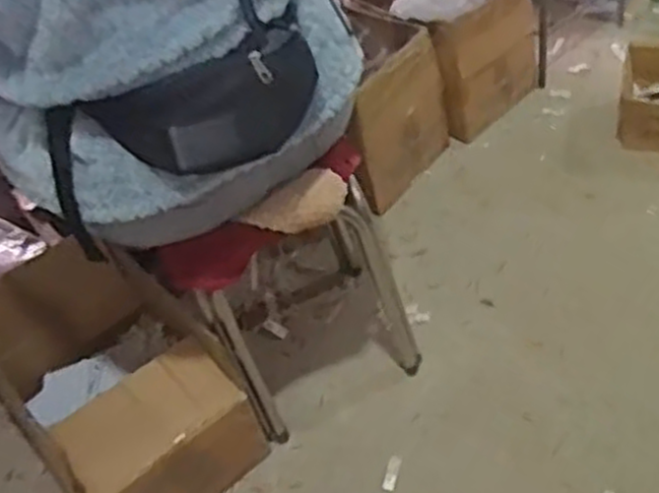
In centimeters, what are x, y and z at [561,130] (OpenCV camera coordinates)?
(54.2, -27.1, 177.2)

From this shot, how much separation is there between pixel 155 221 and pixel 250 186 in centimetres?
12.8

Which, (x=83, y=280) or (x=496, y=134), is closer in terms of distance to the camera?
(x=83, y=280)

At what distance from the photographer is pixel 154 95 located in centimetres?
89.0

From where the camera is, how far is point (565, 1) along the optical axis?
6.998 feet

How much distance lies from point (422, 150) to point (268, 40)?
0.832 m

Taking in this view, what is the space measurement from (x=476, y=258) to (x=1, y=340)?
0.848 meters

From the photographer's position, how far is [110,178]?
3.086 feet

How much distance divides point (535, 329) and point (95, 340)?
780 mm

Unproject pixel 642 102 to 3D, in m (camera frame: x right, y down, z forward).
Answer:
(0.705, -0.325, 1.688)

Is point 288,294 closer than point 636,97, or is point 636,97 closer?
point 288,294

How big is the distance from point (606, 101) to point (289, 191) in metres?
1.056

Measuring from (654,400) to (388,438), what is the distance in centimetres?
45.9

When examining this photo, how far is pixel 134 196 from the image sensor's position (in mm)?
948

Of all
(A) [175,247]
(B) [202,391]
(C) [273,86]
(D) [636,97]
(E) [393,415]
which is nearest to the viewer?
(C) [273,86]

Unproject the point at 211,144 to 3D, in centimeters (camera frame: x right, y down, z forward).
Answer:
(-12.7, -11.3, 91.4)

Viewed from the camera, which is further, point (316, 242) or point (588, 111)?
point (588, 111)

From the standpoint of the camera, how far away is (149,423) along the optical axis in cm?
119.0

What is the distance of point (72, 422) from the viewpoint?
1.192m

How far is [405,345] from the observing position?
1406 mm

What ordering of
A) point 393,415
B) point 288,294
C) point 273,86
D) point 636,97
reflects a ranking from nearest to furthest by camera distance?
point 273,86
point 393,415
point 288,294
point 636,97

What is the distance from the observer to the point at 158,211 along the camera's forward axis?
3.149 feet

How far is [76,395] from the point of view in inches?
55.25
